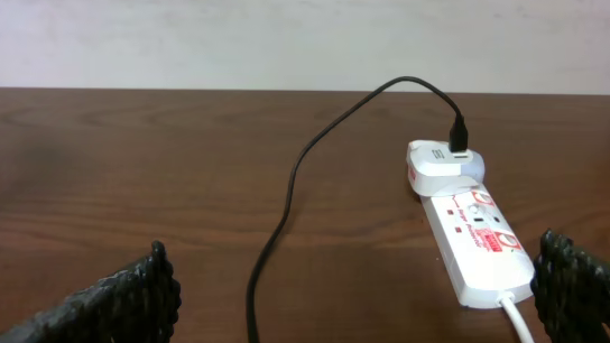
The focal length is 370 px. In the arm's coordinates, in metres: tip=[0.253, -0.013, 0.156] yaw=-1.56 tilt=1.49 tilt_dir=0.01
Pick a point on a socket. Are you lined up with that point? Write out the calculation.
Socket: at (478, 241)
Going straight down, the gripper lands: below the picture
Gap right in the picture ≈ 0.111 m
Gap up in the picture ≈ 0.157 m
Picture right, in the arm's axes = (cos(yaw), sin(yaw)) = (cos(-1.56), sin(-1.56)) = (0.011, -1.000)
Picture up, in the arm's axes = (-sin(yaw), cos(yaw)) = (1.000, 0.011)
Move = gap right * picture right + gap up * picture up = 0.111 * (0.011, -1.000) + 0.157 * (1.000, 0.011) = (0.158, -0.109) m
New position = tip + move = (0.253, -0.013) + (0.158, -0.109) = (0.411, -0.122) m
Length of the move = sqrt(0.158^2 + (-0.109)^2) = 0.192 m
Lined up (within 0.02 m)? 0.192 >= 0.02, so no
